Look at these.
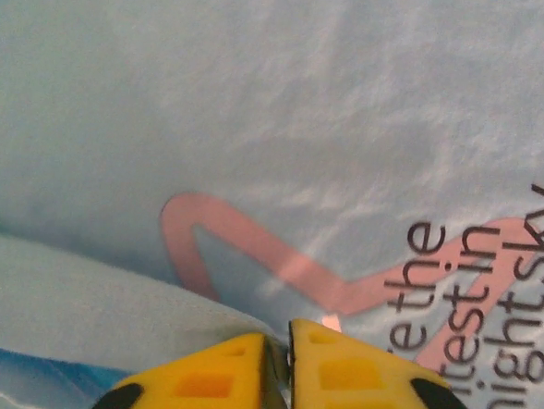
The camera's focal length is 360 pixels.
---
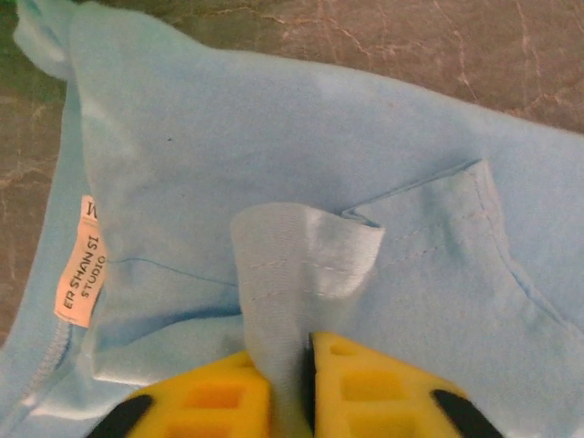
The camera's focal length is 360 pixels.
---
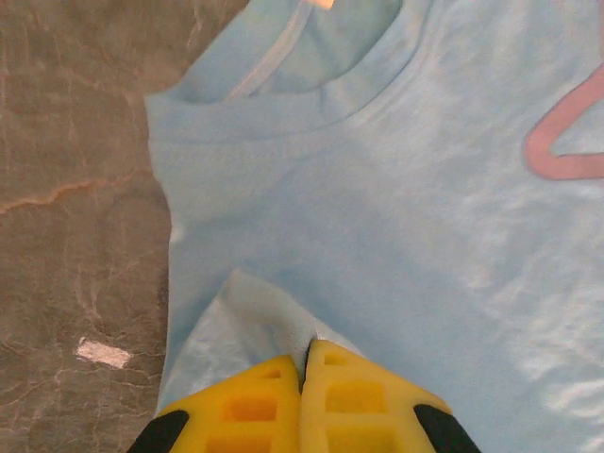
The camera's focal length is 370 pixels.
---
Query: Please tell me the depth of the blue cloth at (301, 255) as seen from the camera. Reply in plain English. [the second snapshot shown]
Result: Roughly 10.6 cm.
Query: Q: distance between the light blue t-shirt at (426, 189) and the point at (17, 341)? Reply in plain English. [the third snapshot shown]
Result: That's roughly 17.5 cm.
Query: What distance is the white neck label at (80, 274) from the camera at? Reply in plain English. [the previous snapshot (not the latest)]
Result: 13.1 cm from the camera.
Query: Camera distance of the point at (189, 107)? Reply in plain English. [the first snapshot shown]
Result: I'd say 13.4 cm.
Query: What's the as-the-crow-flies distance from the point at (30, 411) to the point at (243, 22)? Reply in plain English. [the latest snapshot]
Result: Looks like 17.1 cm.
